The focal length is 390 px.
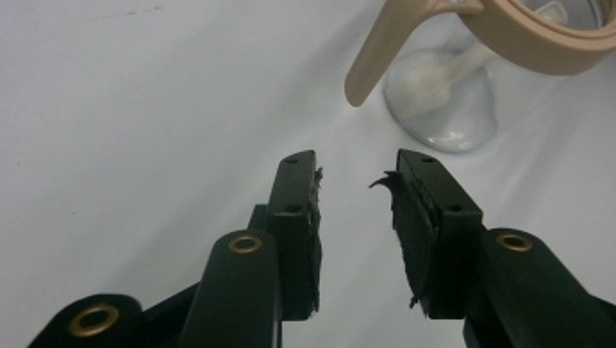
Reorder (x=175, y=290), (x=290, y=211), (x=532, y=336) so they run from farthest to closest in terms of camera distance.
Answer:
(x=175, y=290), (x=290, y=211), (x=532, y=336)

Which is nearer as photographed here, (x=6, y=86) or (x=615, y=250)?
(x=6, y=86)

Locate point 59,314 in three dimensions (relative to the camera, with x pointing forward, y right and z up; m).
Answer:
(0.062, -0.039, -0.022)

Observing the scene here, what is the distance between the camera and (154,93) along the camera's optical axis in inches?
7.97

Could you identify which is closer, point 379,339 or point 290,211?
point 290,211

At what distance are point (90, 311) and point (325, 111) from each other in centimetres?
17.1

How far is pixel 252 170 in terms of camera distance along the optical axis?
0.20 metres

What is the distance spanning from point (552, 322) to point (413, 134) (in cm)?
17.5

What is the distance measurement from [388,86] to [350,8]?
0.200 ft

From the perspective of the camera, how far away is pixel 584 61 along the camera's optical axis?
145 mm

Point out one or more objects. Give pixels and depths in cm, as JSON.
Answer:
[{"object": "beige clasp", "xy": [379, 56], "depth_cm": 16.0}]

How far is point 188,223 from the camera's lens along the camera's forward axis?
0.18 metres

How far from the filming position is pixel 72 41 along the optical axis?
8.09 inches

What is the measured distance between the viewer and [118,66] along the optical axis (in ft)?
0.67

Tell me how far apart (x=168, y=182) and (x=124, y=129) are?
0.04 meters

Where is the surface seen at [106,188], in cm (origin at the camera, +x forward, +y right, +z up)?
(18.0, -9.1, -0.7)

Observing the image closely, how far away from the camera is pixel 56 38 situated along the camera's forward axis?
20.5cm

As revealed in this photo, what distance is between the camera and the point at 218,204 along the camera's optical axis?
0.611 feet
